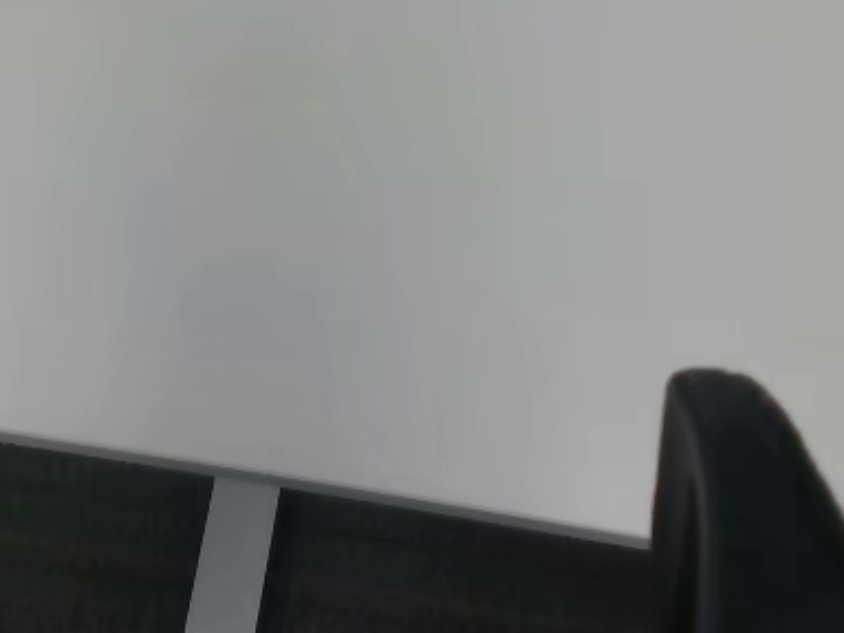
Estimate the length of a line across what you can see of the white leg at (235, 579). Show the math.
Physical size ≈ 5.5 cm
Edges: (197, 572), (262, 584)
Apparent size = √((262 − 197)² + (584 − 572)²) = 66 px
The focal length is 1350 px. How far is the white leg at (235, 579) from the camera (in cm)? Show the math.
Distance from the camera = focal length × physical size ÷ apparent size = 1350 × 5.5 ÷ 66 = 112.5 cm
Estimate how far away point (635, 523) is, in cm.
46.1
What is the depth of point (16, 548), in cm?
116.3
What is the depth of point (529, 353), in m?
0.491
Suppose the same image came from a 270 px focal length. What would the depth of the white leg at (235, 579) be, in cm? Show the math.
Distance from the camera = focal length × physical size ÷ apparent size = 270 × 5.5 ÷ 66 = 22.5 cm
